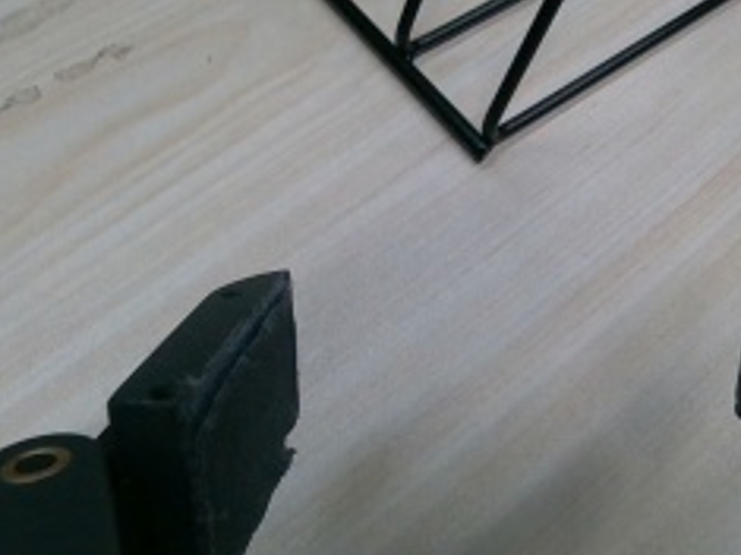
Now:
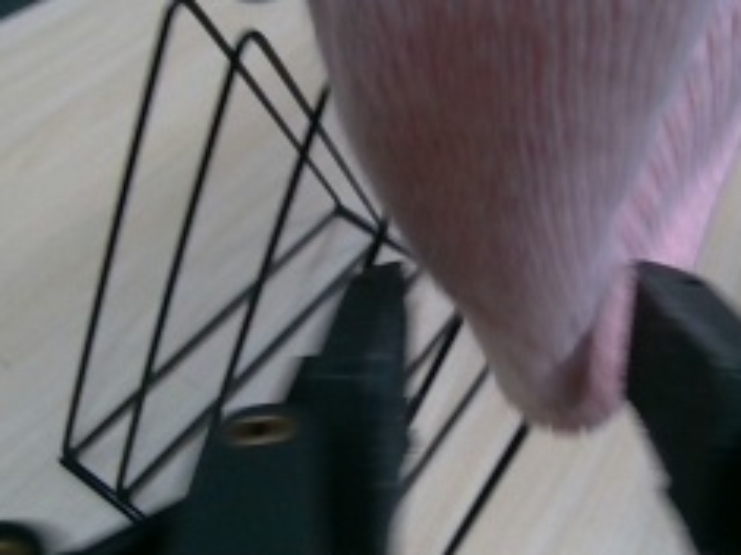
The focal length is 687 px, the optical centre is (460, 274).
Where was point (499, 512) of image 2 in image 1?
out of view
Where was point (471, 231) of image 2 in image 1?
out of view
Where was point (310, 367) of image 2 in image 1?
on the gripper
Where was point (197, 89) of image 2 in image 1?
out of view
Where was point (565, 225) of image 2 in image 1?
out of view
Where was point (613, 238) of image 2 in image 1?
out of view
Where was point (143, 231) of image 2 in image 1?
out of view
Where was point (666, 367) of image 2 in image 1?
on the gripper
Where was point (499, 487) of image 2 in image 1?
out of view
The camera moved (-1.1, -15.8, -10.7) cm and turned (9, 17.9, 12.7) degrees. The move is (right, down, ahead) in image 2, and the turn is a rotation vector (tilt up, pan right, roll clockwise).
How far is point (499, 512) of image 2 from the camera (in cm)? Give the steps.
In image 1: out of view, so can't triangulate
Depth by eye ≈ 31.3 cm
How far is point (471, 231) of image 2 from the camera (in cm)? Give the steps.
In image 1: out of view, so can't triangulate
Depth by eye ≈ 9.3 cm
